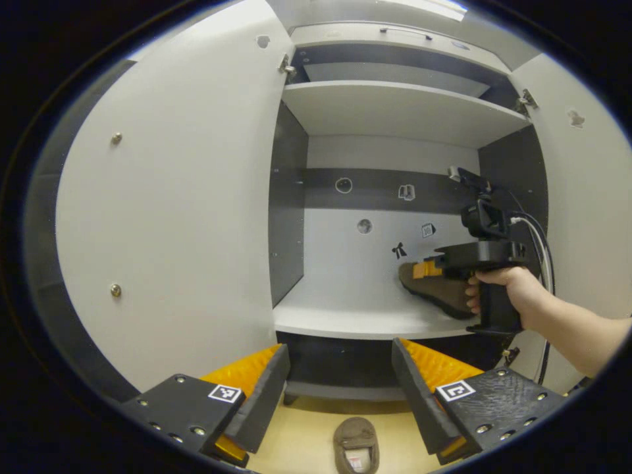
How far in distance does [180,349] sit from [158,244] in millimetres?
90

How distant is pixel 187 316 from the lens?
12.9cm

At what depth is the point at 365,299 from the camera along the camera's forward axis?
38.0 cm

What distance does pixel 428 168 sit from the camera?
42.2 cm

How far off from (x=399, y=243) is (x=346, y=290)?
0.173m

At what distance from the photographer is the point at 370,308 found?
0.337 meters

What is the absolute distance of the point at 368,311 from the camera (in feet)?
1.070

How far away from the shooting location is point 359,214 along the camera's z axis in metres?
0.472

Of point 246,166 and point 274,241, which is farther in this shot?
point 274,241

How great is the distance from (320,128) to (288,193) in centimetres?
21.1

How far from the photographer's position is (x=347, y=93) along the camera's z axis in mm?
280

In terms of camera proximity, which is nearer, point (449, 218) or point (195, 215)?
point (195, 215)

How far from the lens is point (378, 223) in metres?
0.464

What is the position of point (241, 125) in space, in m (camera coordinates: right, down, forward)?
(-0.078, -0.128, 0.177)

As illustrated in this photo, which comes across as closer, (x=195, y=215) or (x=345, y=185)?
(x=195, y=215)

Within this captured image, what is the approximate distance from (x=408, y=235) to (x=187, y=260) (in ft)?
1.448

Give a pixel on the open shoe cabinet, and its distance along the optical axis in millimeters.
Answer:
(372, 316), 307 millimeters

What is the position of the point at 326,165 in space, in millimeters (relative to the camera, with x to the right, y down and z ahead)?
(22, -195, 478)
